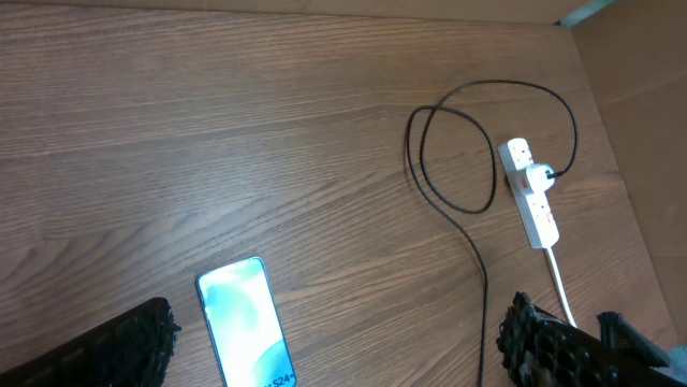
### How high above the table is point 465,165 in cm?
Its height is 0.0cm.

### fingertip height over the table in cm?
The tips are 34.1cm up.

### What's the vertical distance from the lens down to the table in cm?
It's 43.1cm up.

